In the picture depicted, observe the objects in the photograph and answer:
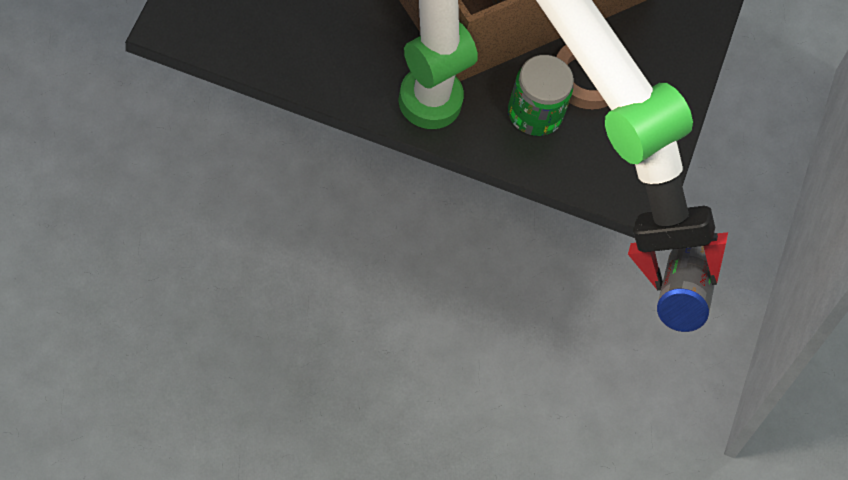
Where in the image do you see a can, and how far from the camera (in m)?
[686, 290], 2.284 m

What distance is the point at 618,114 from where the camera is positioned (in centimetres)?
220.5

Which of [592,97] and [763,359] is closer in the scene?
[592,97]

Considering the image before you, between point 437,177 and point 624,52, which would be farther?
point 437,177

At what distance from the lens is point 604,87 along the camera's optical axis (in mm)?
2228

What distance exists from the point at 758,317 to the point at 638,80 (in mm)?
1253

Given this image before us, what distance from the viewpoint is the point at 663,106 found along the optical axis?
86.91 inches

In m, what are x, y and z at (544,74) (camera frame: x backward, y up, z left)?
(-2.685, 0.245, -0.178)

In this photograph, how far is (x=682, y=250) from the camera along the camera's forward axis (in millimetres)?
2365

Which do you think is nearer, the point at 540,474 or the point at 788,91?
the point at 540,474

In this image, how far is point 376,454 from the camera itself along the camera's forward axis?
10.379 ft

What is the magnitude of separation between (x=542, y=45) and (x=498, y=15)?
0.187m

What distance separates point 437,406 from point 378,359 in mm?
136

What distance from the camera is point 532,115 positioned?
2704 mm

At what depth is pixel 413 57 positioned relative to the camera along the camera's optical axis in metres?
2.628

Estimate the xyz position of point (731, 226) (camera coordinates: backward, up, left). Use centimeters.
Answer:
(-345.3, 2.6, -58.5)

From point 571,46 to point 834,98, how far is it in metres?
1.410

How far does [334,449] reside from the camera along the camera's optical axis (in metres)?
3.159
